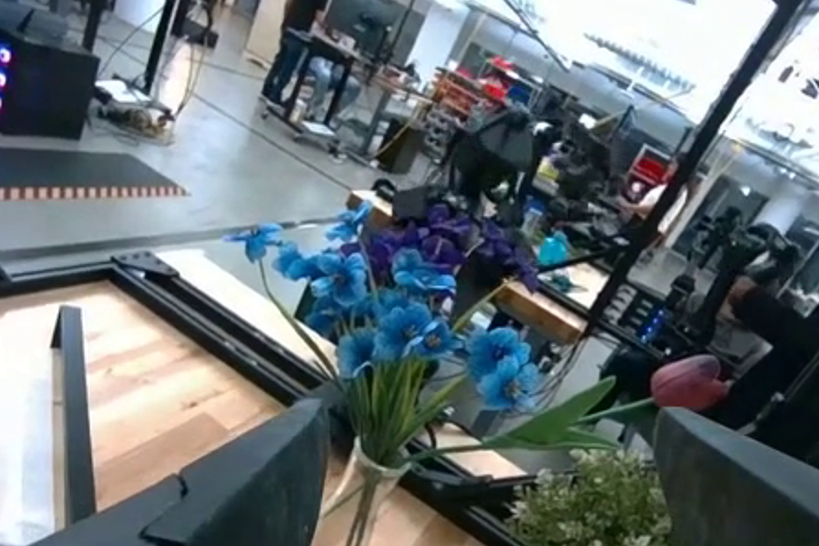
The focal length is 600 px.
Does aligning the hand with the bushy green plant located at column 590, row 521 involve moving right? Format: JSON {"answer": true}
To center the gripper's aim on the bushy green plant located at column 590, row 521, which vertical direction in the camera picture? Format: JSON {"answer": "down"}
How much approach distance remains between the fingertips and the bushy green plant located at column 590, row 521 (cm)? Format: JSON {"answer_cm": 30.9}
